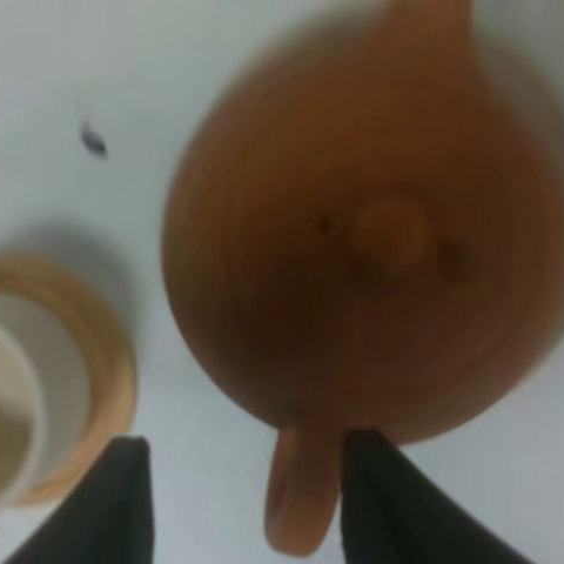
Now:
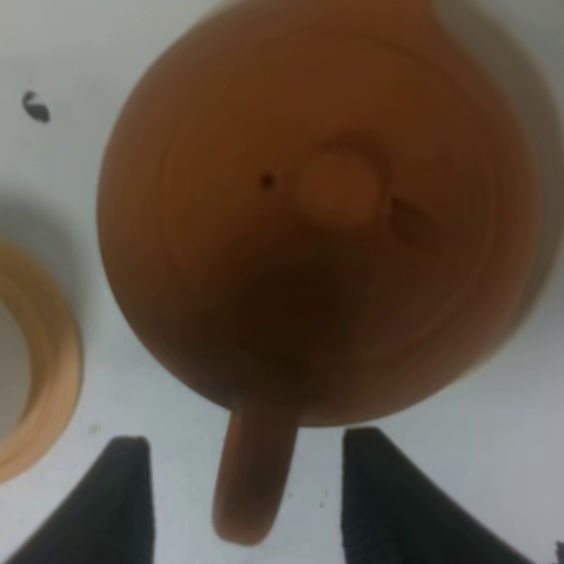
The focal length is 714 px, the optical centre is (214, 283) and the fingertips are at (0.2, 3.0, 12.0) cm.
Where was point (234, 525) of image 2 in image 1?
[286, 537]
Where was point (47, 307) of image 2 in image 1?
[104, 331]
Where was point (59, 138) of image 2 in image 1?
[115, 170]
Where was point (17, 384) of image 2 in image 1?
[80, 404]
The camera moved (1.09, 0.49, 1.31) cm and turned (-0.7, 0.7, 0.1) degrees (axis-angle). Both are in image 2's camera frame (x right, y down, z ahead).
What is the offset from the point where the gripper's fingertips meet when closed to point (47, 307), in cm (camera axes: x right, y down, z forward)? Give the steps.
In image 1: (104, 331)
Lens distortion: small
Corrected for the turn = (104, 331) rotated by (0.7, -0.7, -0.1) degrees = (95, 323)
Disparity in x = 95 − 47 = 48 px
Pixels from centre = 95 − 214 = -119 px
Depth = (focal length × move right − pixels from centre × move ahead) ÷ disparity = (714 × 1.09 − (-119) × 1.31) ÷ 48 = (778.26 − (-155.89)) ÷ 48 = 934.15 ÷ 48 = 19.5 cm
Right of the camera = (x − centre x) × depth ÷ focal length = (47 − 214) × 19.5 ÷ 714 = -4.6 cm
Down from the camera = (y − centre y) × depth ÷ focal length = (307 − 283) × 19.5 ÷ 714 = 0.7 cm
From the fingertips = (right, down, depth) − fingertips = (-4.6, 0.7, 19.5) − (0.2, 3.0, 12.0) = (-4.8, -2.3, 7.5) cm
Would closing now pinch that exact spot? no
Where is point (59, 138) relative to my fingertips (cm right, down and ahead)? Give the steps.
In image 1: (115, 170)
Lens distortion: small
Corrected for the turn = (115, 170) rotated by (0.7, -0.7, -0.1) degrees = (106, 161)
Disparity in x = 106 − 59 = 47 px
Pixels from centre = 106 − 214 = -108 px
Depth = (focal length × move right − pixels from centre × move ahead) ÷ disparity = (714 × 1.09 − (-108) × 1.31) ÷ 47 = (778.26 − (-141.48)) ÷ 47 = 919.74 ÷ 47 = 19.6 cm
Right of the camera = (x − centre x) × depth ÷ focal length = (59 − 214) × 19.6 ÷ 714 = -4.3 cm
Down from the camera = (y − centre y) × depth ÷ focal length = (138 − 283) × 19.6 ÷ 714 = -4.0 cm
From the fingertips = (right, down, depth) − fingertips = (-4.3, -4.0, 19.6) − (0.2, 3.0, 12.0) = (-4.5, -7.0, 7.6) cm
Would closing now pinch that exact spot? no
